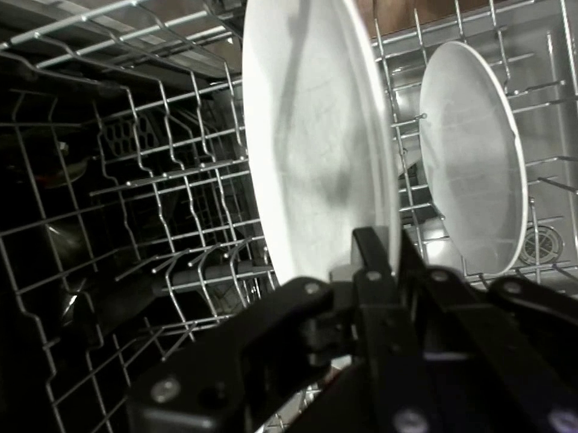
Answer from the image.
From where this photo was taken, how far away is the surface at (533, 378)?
Somewhere near 7.8 centimeters.
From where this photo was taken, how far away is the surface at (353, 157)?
Somewhere near 20.2 centimeters.
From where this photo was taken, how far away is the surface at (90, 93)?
Somewhere near 50.2 centimeters.
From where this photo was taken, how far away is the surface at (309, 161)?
Somewhere near 24.6 centimeters.
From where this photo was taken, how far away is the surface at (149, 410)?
Somewhere near 8.1 centimeters.
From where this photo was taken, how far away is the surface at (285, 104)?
Somewhere near 25.3 centimeters.
